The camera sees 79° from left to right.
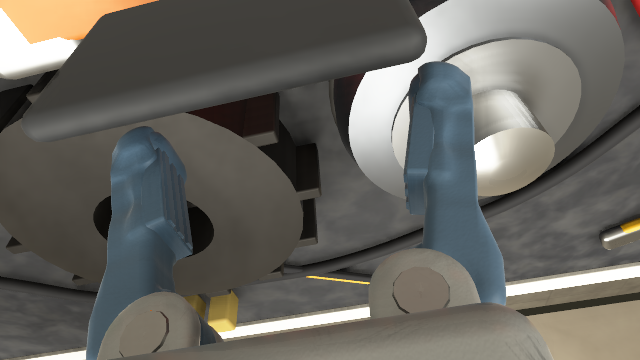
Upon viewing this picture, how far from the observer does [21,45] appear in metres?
0.159

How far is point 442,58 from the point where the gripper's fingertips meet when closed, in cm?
14.0

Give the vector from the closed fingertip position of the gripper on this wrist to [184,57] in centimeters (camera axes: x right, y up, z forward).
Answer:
(-2.1, 0.9, -3.5)

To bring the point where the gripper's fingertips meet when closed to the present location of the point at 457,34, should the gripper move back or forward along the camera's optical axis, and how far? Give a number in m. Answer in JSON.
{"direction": "forward", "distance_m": 0.093}

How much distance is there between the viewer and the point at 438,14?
20.8 cm

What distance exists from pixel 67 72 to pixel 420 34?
83 millimetres

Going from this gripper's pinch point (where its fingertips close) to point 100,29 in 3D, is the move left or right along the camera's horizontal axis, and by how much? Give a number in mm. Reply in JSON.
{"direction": "left", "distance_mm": 53}

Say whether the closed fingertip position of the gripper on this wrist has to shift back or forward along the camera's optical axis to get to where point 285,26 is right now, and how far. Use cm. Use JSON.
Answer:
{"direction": "back", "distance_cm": 3.5}

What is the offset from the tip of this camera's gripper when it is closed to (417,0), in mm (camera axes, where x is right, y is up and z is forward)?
(63, 81, 92)

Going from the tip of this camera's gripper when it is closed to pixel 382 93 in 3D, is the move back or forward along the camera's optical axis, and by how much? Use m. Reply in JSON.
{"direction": "forward", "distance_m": 0.119}

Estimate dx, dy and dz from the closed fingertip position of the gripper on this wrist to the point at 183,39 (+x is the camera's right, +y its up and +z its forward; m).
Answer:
(-0.023, 0.016, -0.028)

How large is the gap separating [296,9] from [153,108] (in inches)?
1.57

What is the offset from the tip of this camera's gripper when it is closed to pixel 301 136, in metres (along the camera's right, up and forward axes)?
(-0.008, 0.023, 0.239)

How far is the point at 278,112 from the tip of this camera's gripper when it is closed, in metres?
0.190

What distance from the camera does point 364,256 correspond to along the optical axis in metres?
0.488

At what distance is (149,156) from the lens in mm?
108

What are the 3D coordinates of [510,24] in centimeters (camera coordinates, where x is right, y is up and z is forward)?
(10.4, 8.5, 21.2)

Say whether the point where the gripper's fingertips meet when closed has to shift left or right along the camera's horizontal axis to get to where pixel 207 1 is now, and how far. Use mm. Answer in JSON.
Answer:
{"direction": "left", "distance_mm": 22}

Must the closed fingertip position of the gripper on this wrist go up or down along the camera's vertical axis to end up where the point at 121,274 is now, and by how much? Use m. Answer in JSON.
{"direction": "down", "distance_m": 0.038}

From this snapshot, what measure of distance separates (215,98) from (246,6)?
3.3cm
